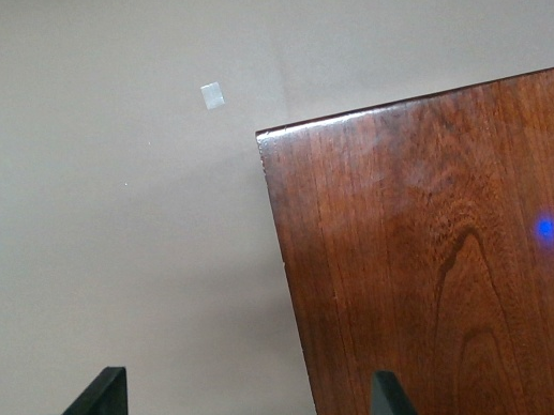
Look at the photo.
Tell me how far it is between point (x=226, y=288) and the box at (x=445, y=273). Use cm.
31.4 centimetres.

Of the two, point (x=226, y=288) and the box at (x=445, y=273), which one is farther back?
Point (x=226, y=288).

Where along the depth axis is point (x=21, y=166), counting from the camera in cm?
56.5 centimetres.

Work out how far point (x=5, y=364) is from point (x=545, y=414). Use cm.
68.4 centimetres.

how far away is point (x=70, y=138) from the camera in this shot
Use cm.
55.8 centimetres.

Roughly how far is point (x=70, y=138) from point (x=156, y=373) in the actual scene in cm?
35.1 centimetres.

Which one is farther, camera-wise: point (x=156, y=373) or point (x=384, y=323)?
Point (x=156, y=373).

In this image, is point (x=545, y=414) over 20 centimetres away from the camera? True or false?
True.

